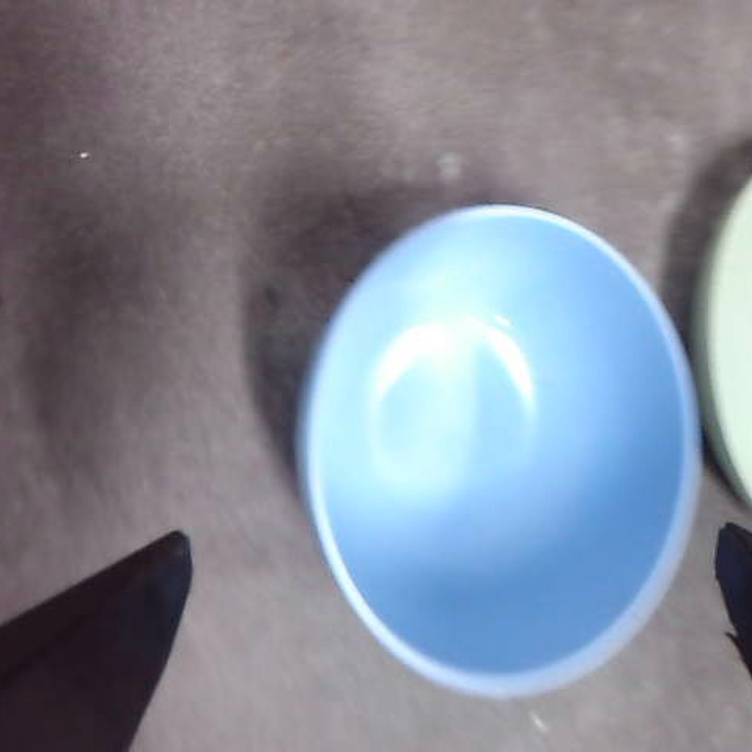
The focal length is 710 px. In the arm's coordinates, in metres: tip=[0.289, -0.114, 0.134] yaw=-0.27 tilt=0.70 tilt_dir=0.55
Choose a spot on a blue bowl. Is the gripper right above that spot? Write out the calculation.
Blue bowl: at (498, 431)
Where the gripper would land: (335, 525)
Offset right in the image: about 0.076 m
Offset up in the image: about 0.027 m
Image right, in the arm's axes = (cos(yaw), sin(yaw)) = (cos(-0.27), sin(-0.27)) = (0.964, -0.267)
Image up, in the arm's axes = (-sin(yaw), cos(yaw)) = (0.267, 0.964)
Move = offset right * image right + offset up * image up = 0.076 * (0.964, -0.267) + 0.027 * (0.267, 0.964) = (0.080, 0.006) m
New position = tip + move = (0.289, -0.114) + (0.080, 0.006) = (0.369, -0.108) m
Length of the move = sqrt(0.080^2 + 0.006^2) = 0.080 m
Lined up (within 0.02 m)? 0.080 >= 0.02, so no
